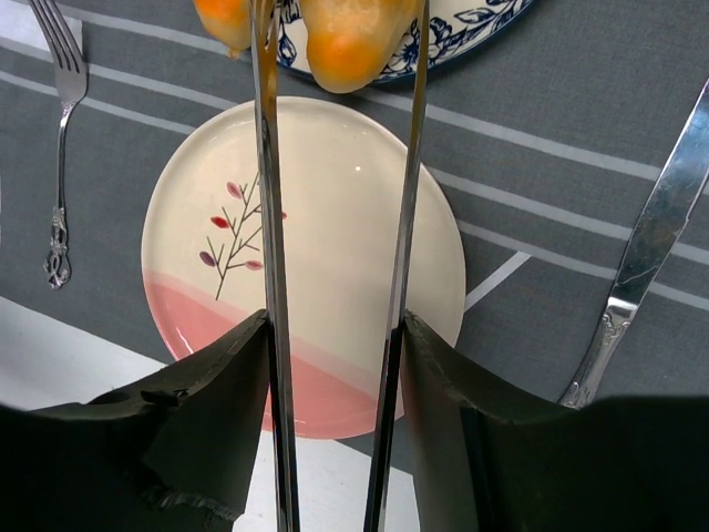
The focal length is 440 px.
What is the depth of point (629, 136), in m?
0.204
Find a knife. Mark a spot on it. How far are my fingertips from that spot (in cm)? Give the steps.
Where the fingertips would meet: pixel (336, 321), depth ≈ 14.9 cm
Knife: pixel (663, 218), depth ≈ 20.7 cm
Forward = object depth - fingertip depth = 20.7 - 14.9 = 5.8 cm
Right of the fingertips ≈ 15.5 cm
Down from the fingertips ≈ -4.3 cm
Total distance = √(forward² + right² + down²) = √(5.8² + 15.5² + (-4.3)²) = 17.1 cm
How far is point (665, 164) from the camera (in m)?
0.202
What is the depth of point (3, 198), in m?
0.324
